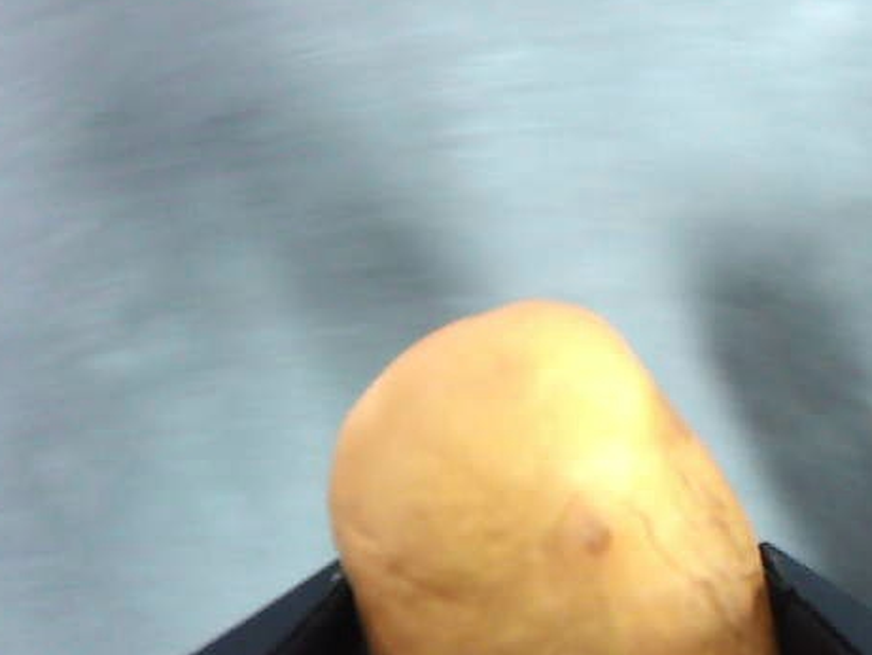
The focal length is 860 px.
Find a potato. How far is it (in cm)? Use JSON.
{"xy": [545, 542], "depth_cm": 9.5}
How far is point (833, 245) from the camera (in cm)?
37.0
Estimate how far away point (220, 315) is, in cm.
28.3
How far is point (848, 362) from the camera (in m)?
0.361
